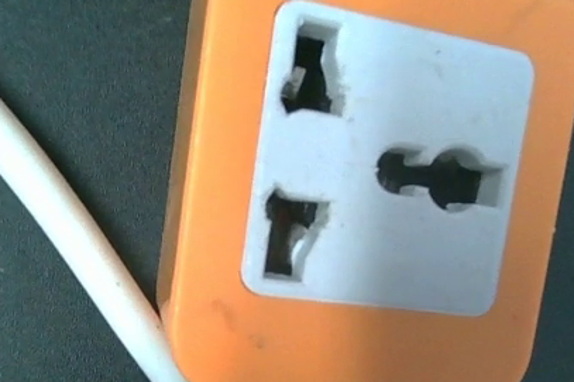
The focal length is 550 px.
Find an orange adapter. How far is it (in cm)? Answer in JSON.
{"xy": [381, 81], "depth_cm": 6.5}
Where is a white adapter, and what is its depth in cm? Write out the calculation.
Pixel: (394, 123)
Edge pixels: (367, 305), (407, 26)
Span in the image = √((407 − 367)² + (305 − 26)²) = 282 px
Actual span ≈ 3.4 cm
Depth = focal length × actual span ÷ span in the image = 550 × 3.4 ÷ 282 = 6.6 cm
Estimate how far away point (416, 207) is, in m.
0.067
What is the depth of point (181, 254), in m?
0.062
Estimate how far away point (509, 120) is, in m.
0.069
